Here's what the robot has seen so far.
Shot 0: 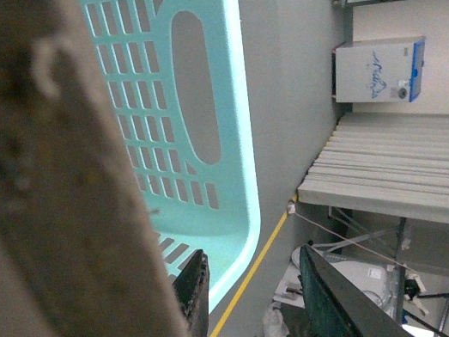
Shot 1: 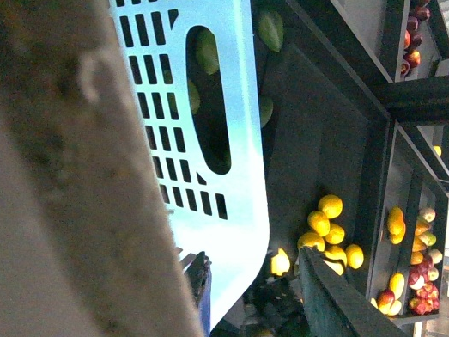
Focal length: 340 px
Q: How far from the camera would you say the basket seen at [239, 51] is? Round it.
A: About 0.19 m
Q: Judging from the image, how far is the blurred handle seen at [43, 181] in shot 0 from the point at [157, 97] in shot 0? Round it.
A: About 0.22 m
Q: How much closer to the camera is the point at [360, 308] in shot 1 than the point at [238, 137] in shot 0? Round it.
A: 0.17 m
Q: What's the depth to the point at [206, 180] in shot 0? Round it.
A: About 0.27 m
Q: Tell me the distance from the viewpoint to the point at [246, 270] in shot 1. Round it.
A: About 0.23 m
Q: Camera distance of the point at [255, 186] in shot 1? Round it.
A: About 0.23 m
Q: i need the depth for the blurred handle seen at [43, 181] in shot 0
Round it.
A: About 0.05 m
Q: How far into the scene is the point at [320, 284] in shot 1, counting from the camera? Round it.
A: About 0.08 m
